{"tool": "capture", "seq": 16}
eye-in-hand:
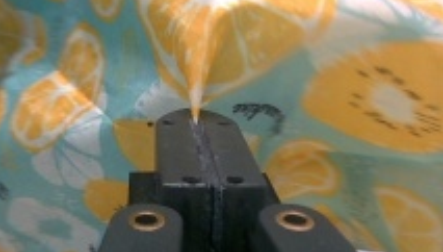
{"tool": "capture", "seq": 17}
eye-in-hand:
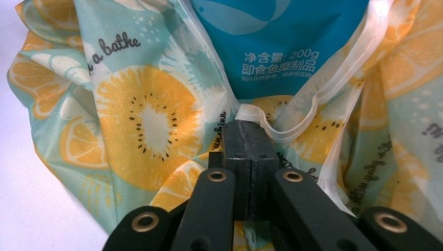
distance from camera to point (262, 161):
3.0 inches
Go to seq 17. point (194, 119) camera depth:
4.4 inches
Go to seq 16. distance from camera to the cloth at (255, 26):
5.3 inches
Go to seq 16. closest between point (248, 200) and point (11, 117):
point (248, 200)
